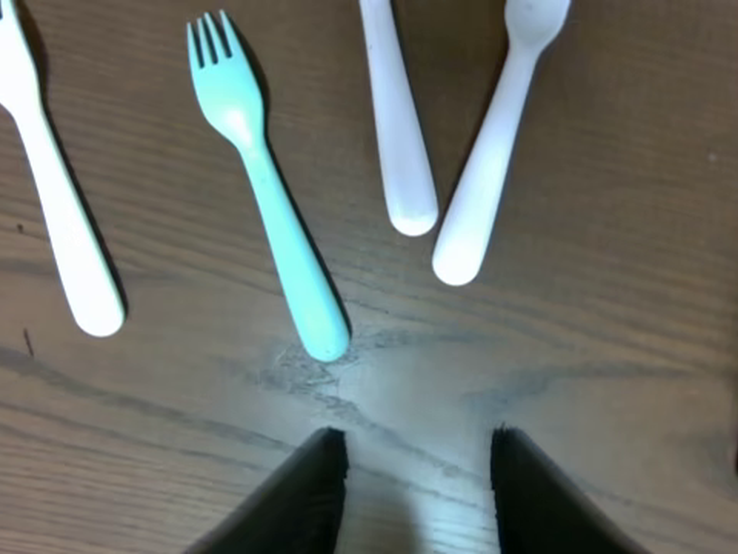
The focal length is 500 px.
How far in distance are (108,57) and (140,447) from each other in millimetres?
183

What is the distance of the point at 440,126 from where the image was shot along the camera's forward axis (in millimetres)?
218

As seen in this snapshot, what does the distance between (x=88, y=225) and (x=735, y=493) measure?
0.340 meters

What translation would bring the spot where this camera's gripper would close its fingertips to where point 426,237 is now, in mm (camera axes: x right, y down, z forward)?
(19, -52, 133)

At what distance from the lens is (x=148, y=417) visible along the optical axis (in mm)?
255

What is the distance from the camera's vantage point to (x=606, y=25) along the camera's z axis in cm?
20.5

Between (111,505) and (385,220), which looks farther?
(111,505)

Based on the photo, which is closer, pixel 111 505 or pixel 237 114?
pixel 237 114

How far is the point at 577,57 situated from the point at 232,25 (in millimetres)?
149

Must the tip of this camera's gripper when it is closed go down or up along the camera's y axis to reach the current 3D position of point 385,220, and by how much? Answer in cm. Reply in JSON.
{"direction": "up", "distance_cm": 5.9}

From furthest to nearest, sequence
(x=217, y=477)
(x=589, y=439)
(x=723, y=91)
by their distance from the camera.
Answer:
(x=217, y=477), (x=589, y=439), (x=723, y=91)

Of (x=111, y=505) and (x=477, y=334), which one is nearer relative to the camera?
(x=477, y=334)

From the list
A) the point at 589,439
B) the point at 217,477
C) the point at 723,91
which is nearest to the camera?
the point at 723,91

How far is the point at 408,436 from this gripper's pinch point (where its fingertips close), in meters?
0.157

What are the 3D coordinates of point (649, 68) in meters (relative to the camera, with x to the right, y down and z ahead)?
(0.122, -0.091, 0.206)

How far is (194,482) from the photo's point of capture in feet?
0.850

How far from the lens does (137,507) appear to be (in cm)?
26.4

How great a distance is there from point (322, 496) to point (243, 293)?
0.547 ft

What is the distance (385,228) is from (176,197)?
0.096 metres

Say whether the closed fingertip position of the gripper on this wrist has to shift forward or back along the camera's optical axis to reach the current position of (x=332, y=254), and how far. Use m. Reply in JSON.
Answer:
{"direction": "forward", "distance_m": 0.138}

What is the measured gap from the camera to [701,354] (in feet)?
0.740

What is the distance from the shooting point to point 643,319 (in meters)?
0.225

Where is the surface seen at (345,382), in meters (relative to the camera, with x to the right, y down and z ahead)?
(-0.011, 0.051, 0.243)

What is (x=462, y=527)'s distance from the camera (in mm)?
251

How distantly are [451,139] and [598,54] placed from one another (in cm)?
7.3

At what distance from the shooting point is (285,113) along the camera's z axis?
224 millimetres

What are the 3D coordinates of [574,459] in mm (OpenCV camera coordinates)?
(102, 91, 240)
